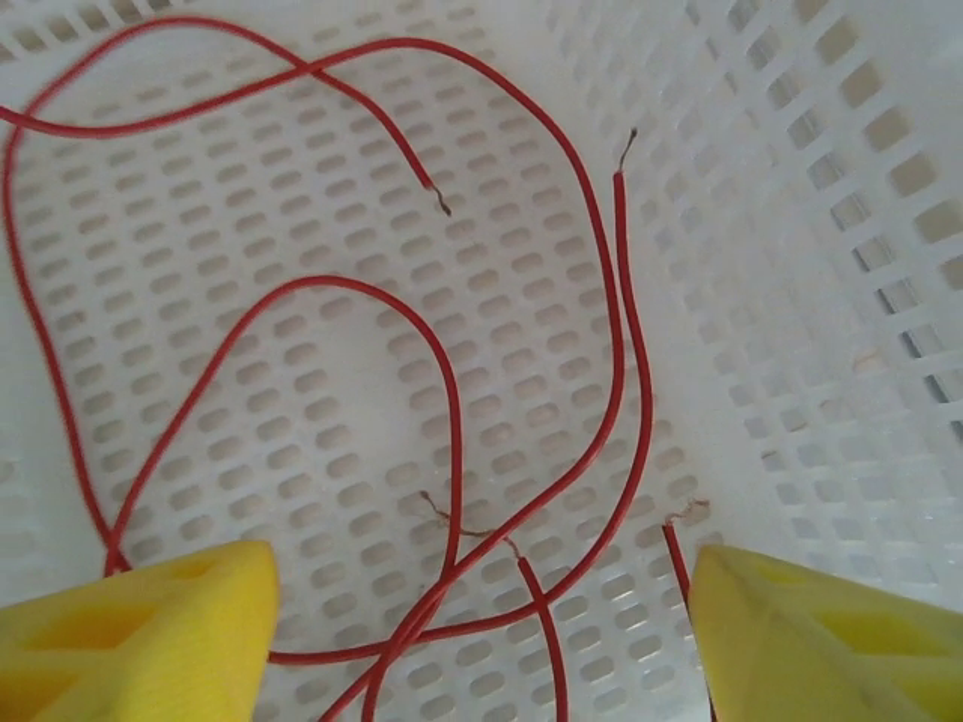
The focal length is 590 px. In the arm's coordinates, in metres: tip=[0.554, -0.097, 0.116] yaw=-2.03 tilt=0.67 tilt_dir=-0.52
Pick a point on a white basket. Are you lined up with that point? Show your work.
White basket: pixel (798, 157)
Spot straight below the gripper: (471, 528)
Error right in the image ≈ 0.072 m
Error up in the image ≈ 0.088 m
Image right, in the arm's axes = (cos(yaw), sin(yaw)) = (cos(-2.03), sin(-2.03)) = (-0.443, -0.896)
Image up, in the arm's axes = (-sin(yaw), cos(yaw)) = (0.896, -0.443)
Move = error right · image right + error up · image up = 0.072 · (-0.443, -0.896) + 0.088 · (0.896, -0.443) = (0.047, -0.103) m
Goal = tip + move = (0.554, -0.097) + (0.047, -0.103) = (0.601, -0.200) m
Length of the move = √(0.047² + (-0.103)²) = 0.113 m
Lined up (within 0.02 m)? 0.113 ≥ 0.02, so no
